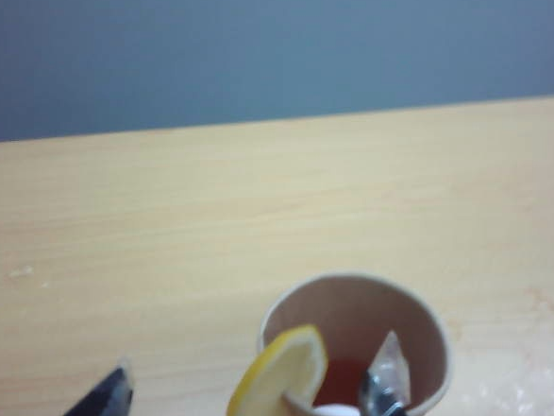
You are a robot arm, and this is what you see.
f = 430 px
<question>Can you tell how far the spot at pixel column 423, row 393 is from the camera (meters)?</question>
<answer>0.164 m</answer>
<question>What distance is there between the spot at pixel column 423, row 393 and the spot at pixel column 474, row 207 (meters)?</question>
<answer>0.269 m</answer>
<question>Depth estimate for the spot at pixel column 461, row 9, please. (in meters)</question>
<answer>0.533 m</answer>
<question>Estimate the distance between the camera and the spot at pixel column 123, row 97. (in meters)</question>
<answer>0.520 m</answer>
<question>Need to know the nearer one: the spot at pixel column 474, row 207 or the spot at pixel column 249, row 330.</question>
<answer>the spot at pixel column 249, row 330</answer>
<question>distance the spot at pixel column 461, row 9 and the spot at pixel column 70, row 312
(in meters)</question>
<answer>0.542 m</answer>
